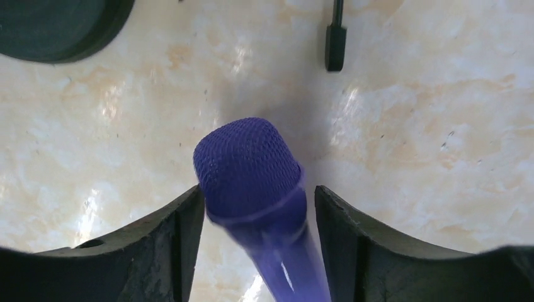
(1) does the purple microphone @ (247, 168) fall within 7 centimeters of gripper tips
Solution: Yes
